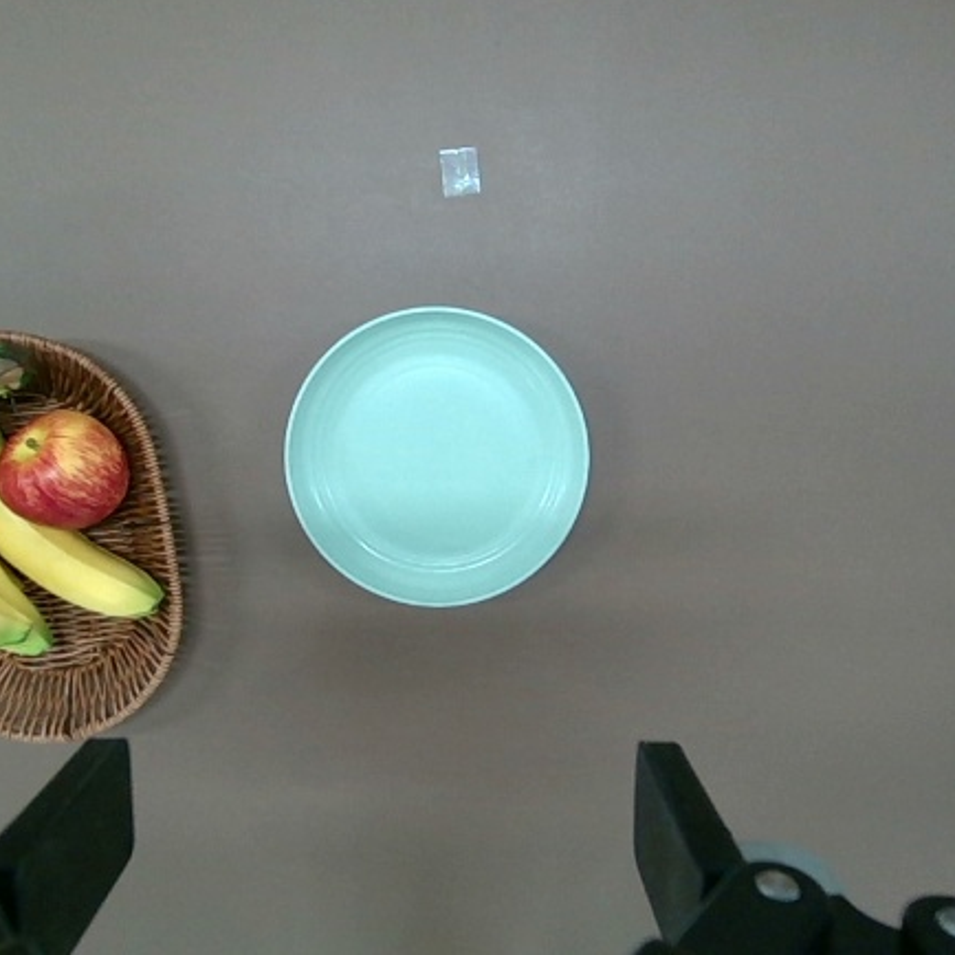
> The basket @ <60, 696> needs to end up where the plate @ <436, 427> is; how far left/right, up/down and forward/back should it go by the camera's axes? In centimetres, please.
Right by 26.2cm, up by 18.7cm, back by 2.0cm
> Does the plate @ <436, 427> have a width larger than 40cm? (Y/N)
N
